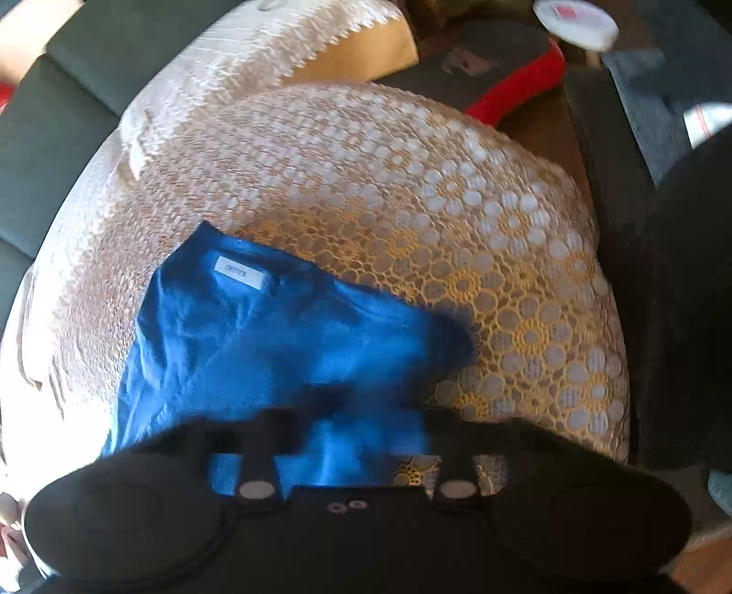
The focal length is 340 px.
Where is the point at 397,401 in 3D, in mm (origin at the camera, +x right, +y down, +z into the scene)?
(15, 34, 127)

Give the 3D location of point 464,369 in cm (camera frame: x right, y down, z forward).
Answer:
(5.0, 2.6, 15.4)

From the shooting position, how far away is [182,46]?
74.0cm

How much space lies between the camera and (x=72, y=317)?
0.347 meters

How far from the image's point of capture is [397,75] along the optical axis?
2.404 feet

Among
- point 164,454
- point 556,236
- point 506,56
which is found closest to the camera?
point 164,454

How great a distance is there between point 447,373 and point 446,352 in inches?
0.67

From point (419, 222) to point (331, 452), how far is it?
0.131 meters

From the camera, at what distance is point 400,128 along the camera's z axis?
215 mm

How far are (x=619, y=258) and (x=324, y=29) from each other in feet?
2.386

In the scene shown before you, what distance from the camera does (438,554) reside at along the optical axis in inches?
1.64

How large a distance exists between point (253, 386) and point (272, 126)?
24.3 centimetres

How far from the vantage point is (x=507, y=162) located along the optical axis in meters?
0.177

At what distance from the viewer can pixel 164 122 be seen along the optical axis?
1.757 feet

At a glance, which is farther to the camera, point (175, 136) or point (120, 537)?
point (175, 136)

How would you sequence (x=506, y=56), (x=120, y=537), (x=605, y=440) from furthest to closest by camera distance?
(x=506, y=56), (x=605, y=440), (x=120, y=537)

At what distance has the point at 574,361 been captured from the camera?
0.134 m

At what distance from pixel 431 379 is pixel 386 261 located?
0.077 m

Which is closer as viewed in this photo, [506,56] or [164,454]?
[164,454]

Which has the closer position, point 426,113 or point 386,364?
point 386,364

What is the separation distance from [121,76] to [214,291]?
3.728 ft

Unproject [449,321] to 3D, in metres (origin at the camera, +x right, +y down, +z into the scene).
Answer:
(0.041, 0.004, 0.149)

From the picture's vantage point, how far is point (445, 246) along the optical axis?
0.176 meters
